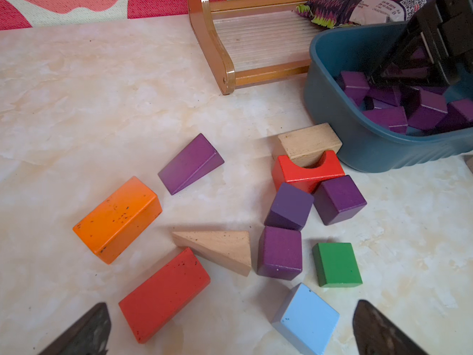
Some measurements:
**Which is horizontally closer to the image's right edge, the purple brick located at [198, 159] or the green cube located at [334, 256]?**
the green cube

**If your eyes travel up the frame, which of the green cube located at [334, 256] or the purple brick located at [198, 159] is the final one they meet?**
the purple brick

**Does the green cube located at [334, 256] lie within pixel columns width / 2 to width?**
yes

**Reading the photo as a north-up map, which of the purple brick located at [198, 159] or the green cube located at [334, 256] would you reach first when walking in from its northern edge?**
the purple brick

